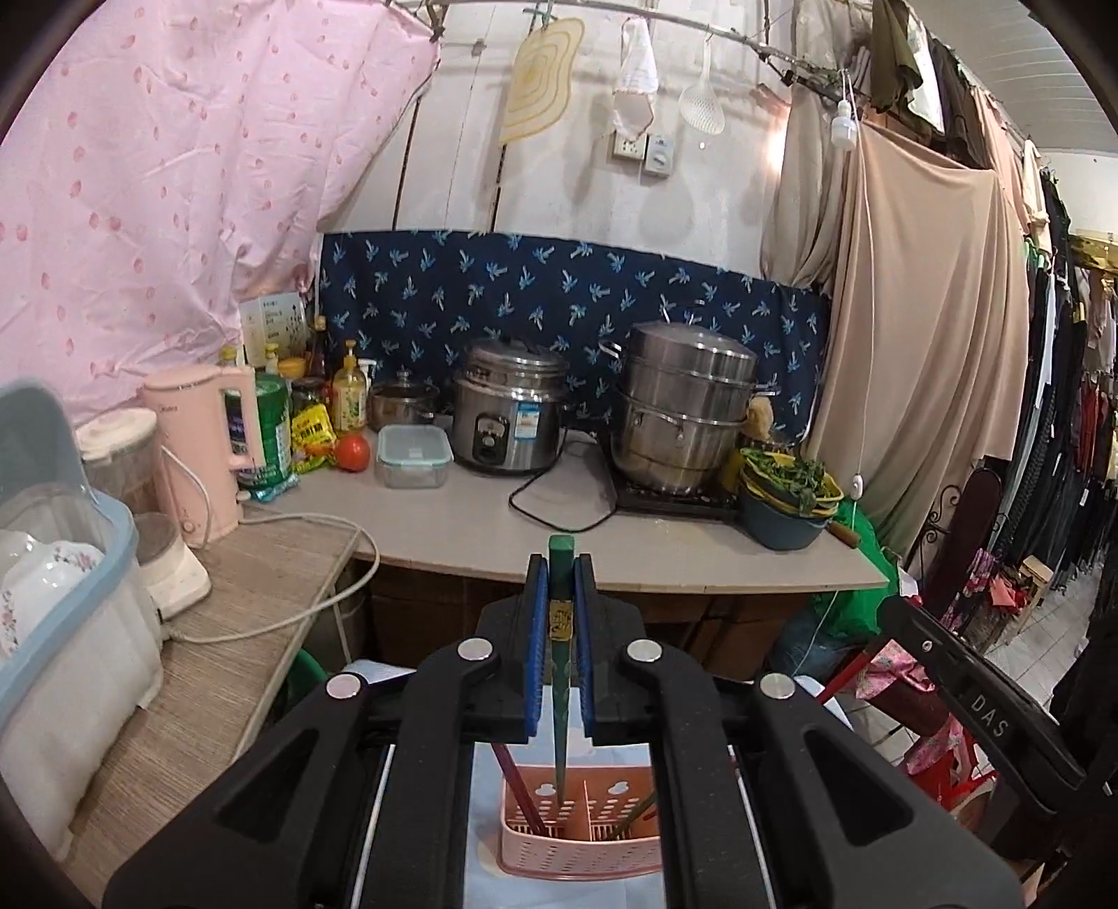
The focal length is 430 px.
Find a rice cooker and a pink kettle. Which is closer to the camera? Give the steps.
Rice cooker: at (510, 386), depth ≈ 85.0 cm
Pink kettle: at (192, 509), depth ≈ 44.4 cm
Comparison: 44.4 < 85.0
Answer: pink kettle
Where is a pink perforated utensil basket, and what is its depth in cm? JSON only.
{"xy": [599, 796], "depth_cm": 27.1}
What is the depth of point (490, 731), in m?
0.065
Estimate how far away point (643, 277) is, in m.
1.032
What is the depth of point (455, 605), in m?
0.805
